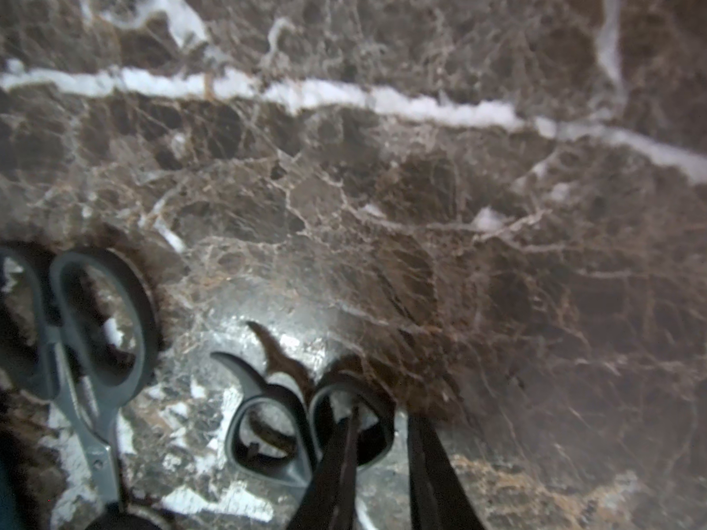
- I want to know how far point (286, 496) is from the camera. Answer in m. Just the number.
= 0.113
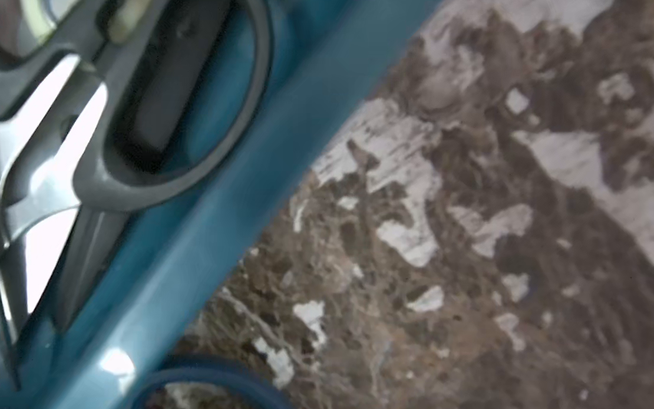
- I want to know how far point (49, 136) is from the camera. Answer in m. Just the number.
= 0.073
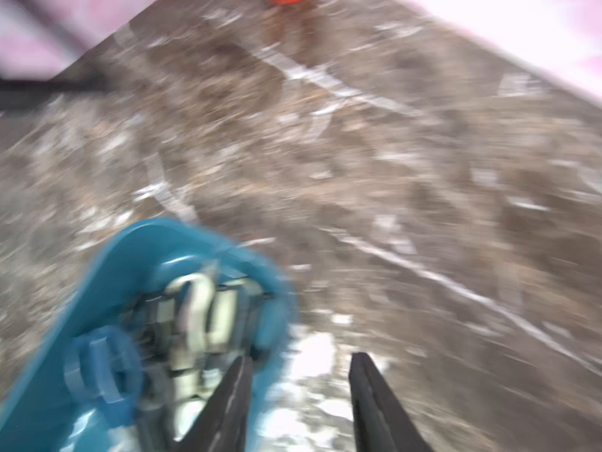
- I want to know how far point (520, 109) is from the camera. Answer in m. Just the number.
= 0.315
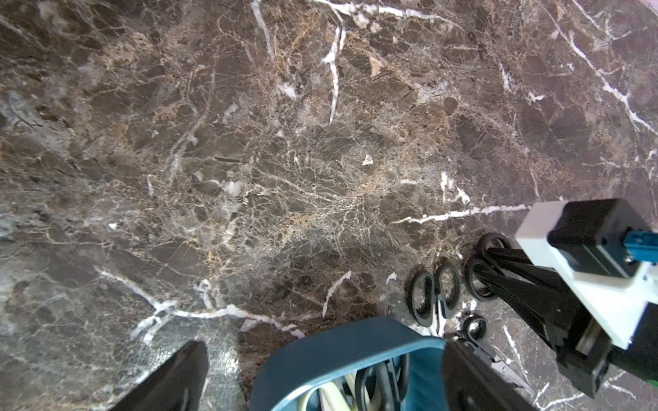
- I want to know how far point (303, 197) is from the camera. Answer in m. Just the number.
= 0.202
